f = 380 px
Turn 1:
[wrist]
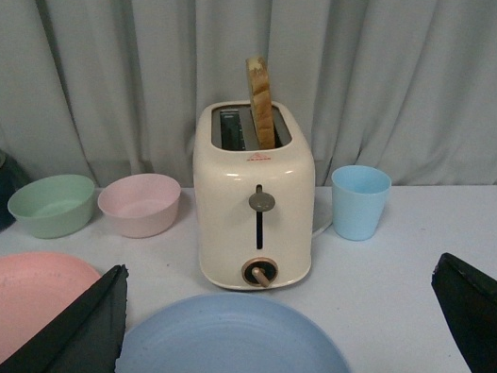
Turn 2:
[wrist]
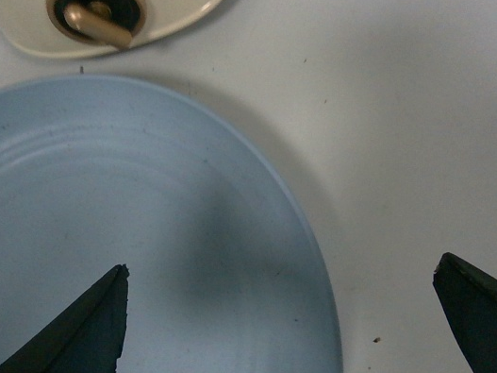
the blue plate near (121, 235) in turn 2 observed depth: 0.163 m.
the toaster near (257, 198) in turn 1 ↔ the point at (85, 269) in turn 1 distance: 0.222 m.
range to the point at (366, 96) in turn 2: 0.176 m.
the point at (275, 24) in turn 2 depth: 0.189 m.
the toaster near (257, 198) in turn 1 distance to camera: 0.346 m.
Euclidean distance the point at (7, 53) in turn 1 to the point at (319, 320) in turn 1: 0.513 m.
